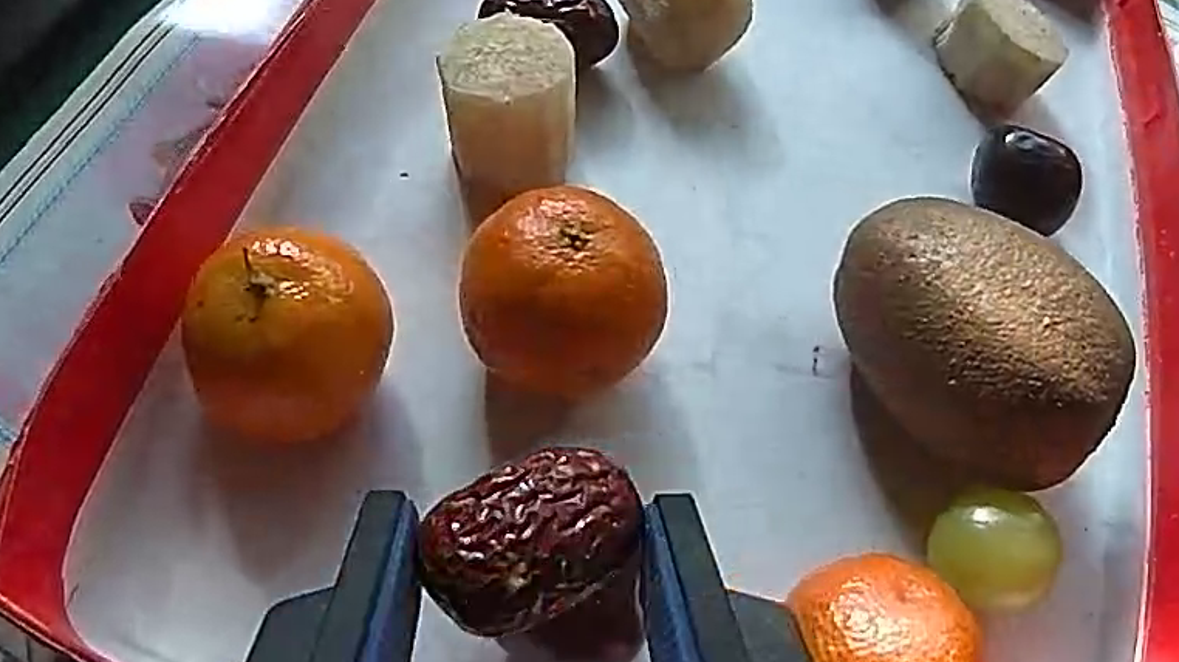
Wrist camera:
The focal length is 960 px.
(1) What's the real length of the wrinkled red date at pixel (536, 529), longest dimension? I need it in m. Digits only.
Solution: 0.029
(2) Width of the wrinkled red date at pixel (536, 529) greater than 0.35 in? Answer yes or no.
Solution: yes
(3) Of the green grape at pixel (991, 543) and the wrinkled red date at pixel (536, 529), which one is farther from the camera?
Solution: green grape
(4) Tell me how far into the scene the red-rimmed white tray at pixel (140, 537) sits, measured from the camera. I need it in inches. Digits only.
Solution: 6.1
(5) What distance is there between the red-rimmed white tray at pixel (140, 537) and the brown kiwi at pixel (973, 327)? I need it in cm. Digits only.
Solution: 15.0
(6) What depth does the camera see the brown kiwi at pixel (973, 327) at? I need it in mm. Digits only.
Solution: 152
